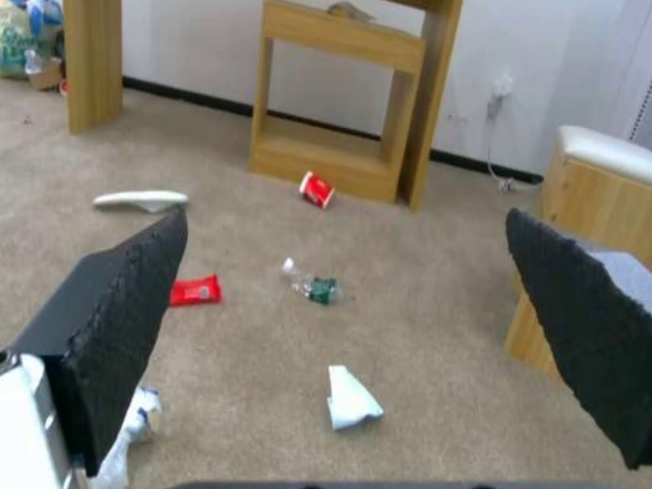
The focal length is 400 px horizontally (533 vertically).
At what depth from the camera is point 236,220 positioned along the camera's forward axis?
1221 millimetres

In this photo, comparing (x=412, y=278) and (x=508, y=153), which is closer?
(x=412, y=278)

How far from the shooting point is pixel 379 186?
1.543 metres

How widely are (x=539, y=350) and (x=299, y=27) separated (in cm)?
107.5

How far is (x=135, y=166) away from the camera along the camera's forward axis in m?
1.356

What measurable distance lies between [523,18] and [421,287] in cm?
140.8

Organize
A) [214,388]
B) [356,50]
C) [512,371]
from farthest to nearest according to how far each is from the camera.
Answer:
[356,50]
[512,371]
[214,388]

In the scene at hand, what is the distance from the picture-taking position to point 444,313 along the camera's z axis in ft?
3.542

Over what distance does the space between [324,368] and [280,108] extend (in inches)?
57.65

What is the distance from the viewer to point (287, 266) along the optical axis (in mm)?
1013

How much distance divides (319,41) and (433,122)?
480 millimetres

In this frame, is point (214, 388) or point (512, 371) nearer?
point (214, 388)

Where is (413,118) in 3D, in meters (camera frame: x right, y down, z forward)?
(0.357, -0.387, 1.590)

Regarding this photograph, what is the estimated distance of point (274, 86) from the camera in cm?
203.5

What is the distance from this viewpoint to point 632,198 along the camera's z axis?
81.4 cm

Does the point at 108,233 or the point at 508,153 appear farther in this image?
the point at 508,153

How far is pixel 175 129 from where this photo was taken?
1713mm

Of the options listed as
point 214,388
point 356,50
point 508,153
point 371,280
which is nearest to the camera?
point 214,388

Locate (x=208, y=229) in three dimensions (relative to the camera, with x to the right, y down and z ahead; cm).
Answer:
(-34.8, -3.4, 114.6)

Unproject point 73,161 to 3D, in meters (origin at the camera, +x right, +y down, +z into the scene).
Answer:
(-0.860, -0.211, 1.289)

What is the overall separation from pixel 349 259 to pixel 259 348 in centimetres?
42.7

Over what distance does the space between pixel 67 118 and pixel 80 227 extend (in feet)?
2.494

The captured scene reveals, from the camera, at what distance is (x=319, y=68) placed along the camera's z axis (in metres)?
2.001
